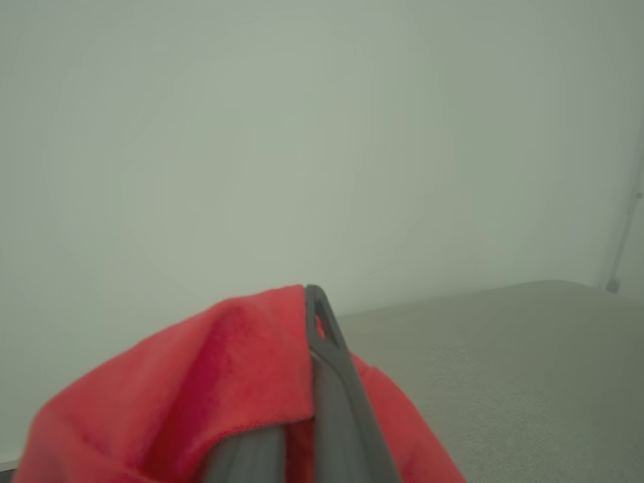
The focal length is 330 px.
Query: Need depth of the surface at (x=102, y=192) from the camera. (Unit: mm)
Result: Depth: 582 mm.
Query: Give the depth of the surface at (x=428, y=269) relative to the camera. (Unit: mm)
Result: Estimated at 975 mm.
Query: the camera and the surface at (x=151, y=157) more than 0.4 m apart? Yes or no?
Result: Yes
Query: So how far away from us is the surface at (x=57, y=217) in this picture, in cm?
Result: 56.0 cm or so.
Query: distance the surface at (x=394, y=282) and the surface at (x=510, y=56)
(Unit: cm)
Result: 63.5 cm
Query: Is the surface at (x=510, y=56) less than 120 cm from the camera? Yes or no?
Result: Yes
